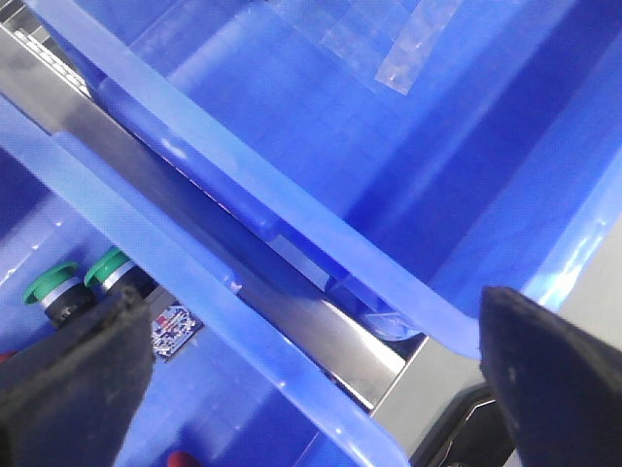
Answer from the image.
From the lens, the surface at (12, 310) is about 12.8 in away.
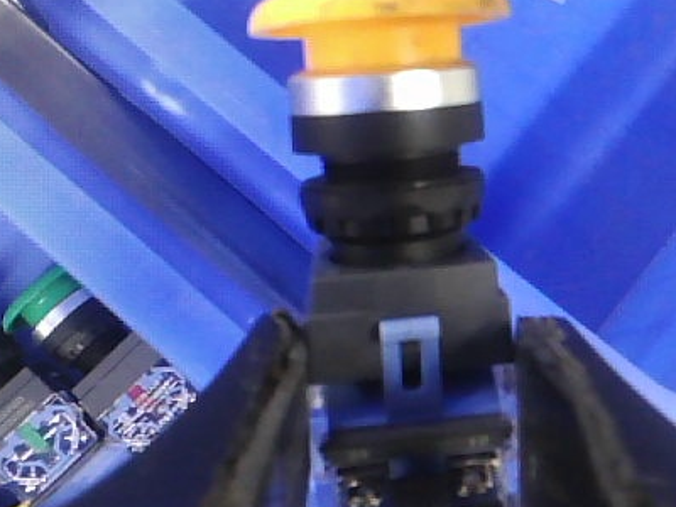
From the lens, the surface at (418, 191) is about 4.7 in away.
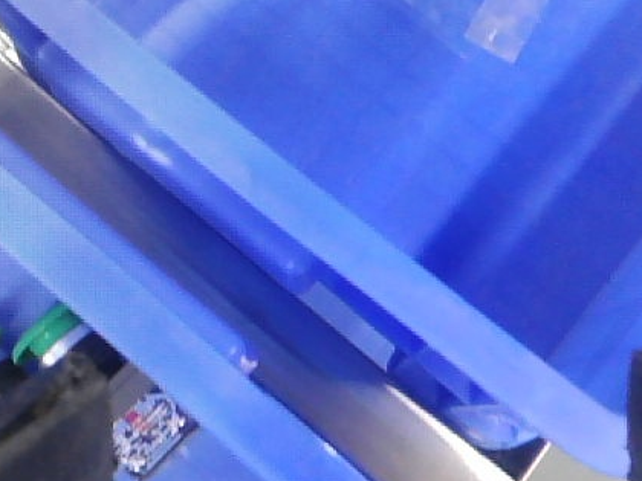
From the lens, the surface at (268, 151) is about 8.0 in away.
